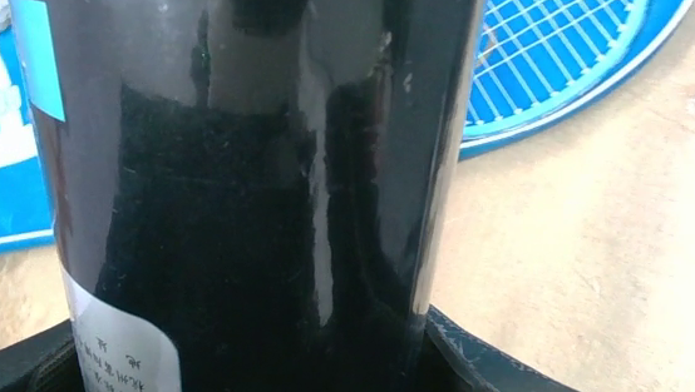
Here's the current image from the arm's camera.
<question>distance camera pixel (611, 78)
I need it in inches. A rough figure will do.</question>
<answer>~11 in</answer>
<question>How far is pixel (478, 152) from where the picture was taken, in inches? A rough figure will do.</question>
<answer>~12 in</answer>
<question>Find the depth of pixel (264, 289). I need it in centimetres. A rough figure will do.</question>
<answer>~7 cm</answer>
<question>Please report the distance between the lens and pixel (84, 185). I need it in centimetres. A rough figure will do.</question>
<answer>~7 cm</answer>
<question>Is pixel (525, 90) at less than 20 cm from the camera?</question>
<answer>no</answer>
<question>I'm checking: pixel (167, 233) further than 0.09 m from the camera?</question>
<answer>no</answer>
